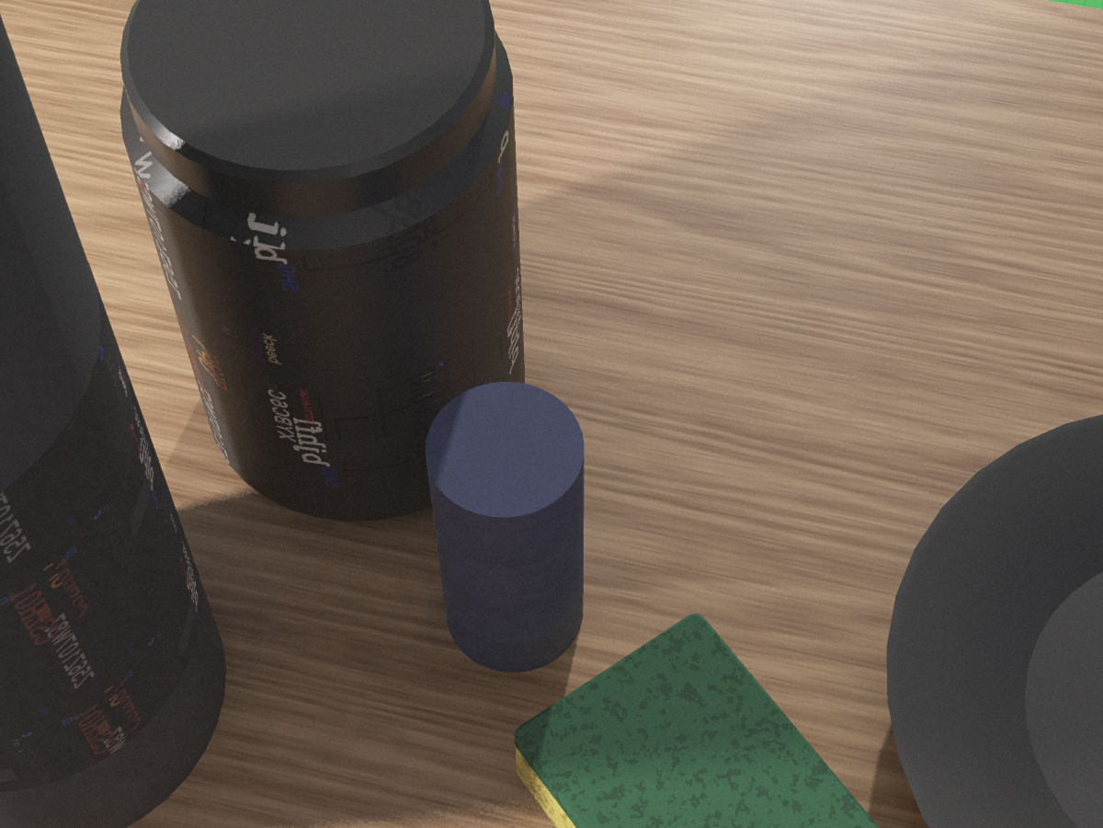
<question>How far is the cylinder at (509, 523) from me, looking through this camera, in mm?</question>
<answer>About 430 millimeters from the camera.</answer>
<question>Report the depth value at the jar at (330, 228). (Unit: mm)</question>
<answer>Close to 413 millimeters.</answer>
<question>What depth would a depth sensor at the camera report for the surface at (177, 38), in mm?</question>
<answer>The depth is 421 millimeters.</answer>
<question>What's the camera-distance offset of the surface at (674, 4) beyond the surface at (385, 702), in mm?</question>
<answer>Something like 132 millimeters.</answer>
